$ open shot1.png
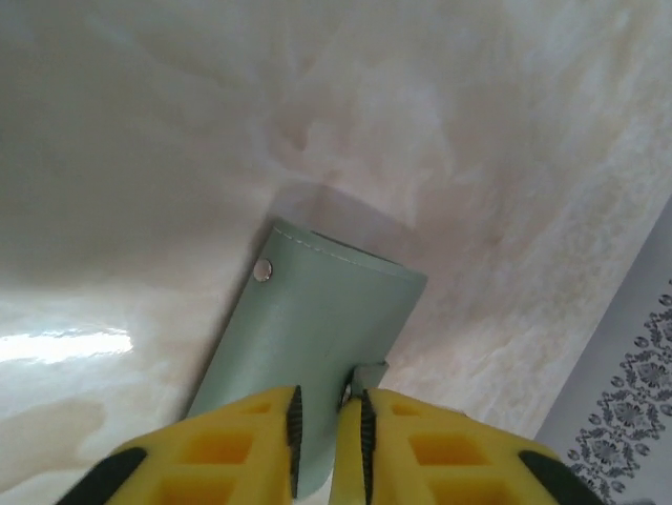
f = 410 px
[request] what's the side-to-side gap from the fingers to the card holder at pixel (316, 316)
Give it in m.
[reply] 0.005 m to the left
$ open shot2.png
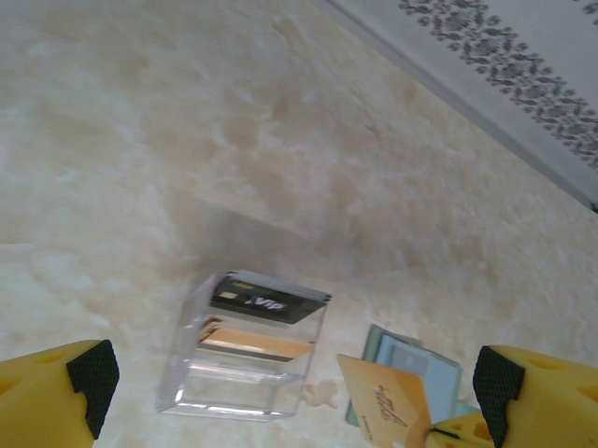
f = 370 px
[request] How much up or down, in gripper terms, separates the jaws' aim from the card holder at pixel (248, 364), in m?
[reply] 0.190 m down
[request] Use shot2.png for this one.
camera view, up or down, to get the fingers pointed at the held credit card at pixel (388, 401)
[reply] Down
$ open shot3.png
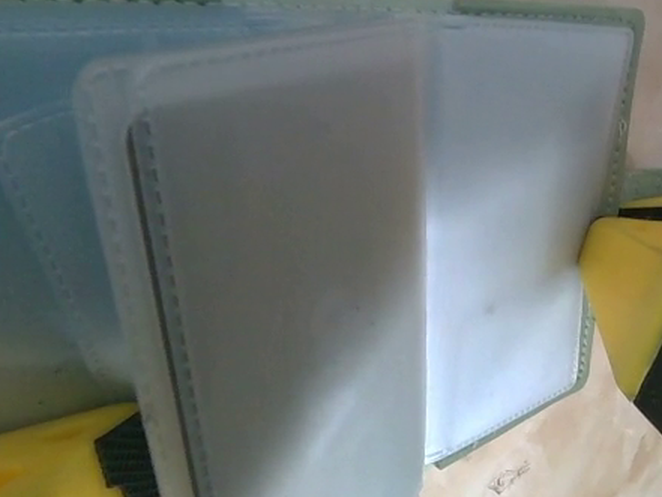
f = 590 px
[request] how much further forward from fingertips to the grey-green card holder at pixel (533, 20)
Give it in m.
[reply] 0.055 m
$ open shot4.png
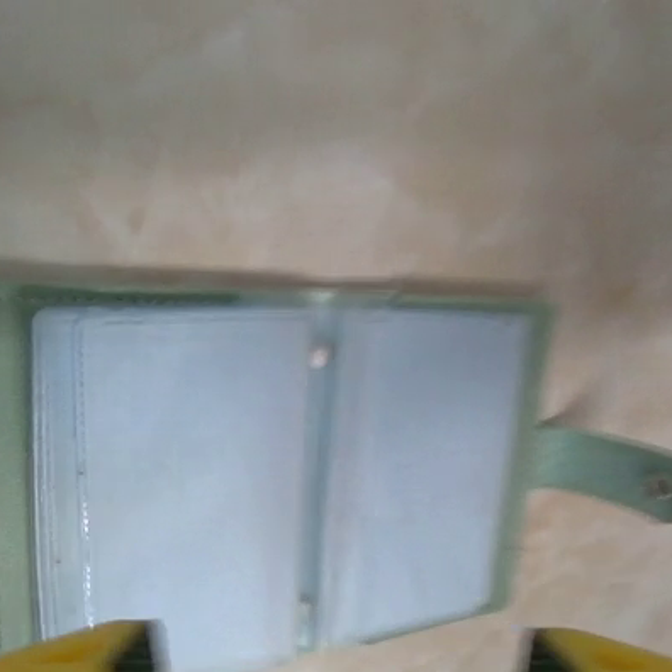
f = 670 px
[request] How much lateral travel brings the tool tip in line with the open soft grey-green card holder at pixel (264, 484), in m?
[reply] 0.020 m to the left
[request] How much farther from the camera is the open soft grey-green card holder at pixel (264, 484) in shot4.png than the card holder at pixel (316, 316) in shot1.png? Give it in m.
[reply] 0.041 m
